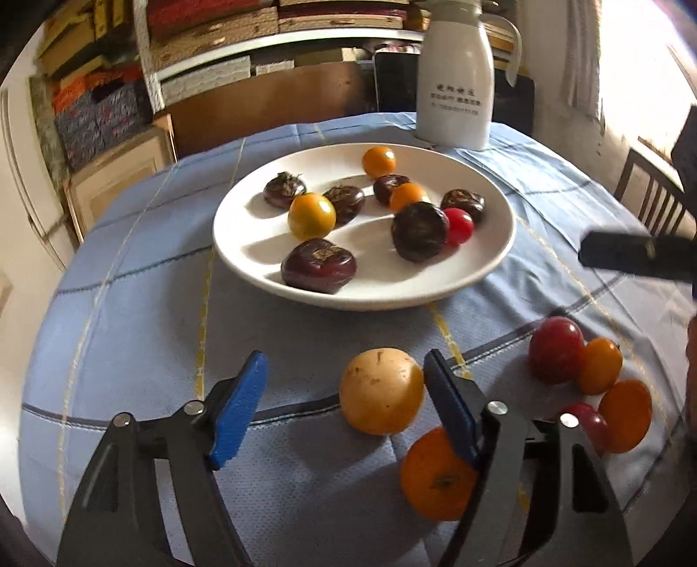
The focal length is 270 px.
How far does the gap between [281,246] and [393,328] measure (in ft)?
0.36

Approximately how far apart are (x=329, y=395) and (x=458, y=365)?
75mm

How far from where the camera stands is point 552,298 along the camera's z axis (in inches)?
6.42

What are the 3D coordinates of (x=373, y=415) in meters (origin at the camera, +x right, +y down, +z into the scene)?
(0.012, 0.055, 0.105)

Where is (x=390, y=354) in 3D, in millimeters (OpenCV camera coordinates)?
(21, 31, 119)

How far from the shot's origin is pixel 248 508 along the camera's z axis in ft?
0.30

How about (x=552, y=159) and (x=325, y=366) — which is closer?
(x=325, y=366)

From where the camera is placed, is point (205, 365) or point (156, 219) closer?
point (205, 365)

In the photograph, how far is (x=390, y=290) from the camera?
0.557 feet

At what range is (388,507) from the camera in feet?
0.30

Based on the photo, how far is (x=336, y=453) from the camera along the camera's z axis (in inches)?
4.48

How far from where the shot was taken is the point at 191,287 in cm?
19.9

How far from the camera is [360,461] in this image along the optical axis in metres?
0.11

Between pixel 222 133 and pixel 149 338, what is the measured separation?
1.03 meters

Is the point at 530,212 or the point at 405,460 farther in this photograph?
the point at 530,212

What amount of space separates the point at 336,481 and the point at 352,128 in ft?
1.77

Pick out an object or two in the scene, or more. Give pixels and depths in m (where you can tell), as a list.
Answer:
- yellow round fruit (381, 392): 0.106 m
- orange (436, 479): 0.074 m
- chair (653, 196)
- tall white jug (455, 87): 0.303 m
- white plate (262, 257): 0.197 m

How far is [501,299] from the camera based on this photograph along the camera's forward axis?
0.549ft
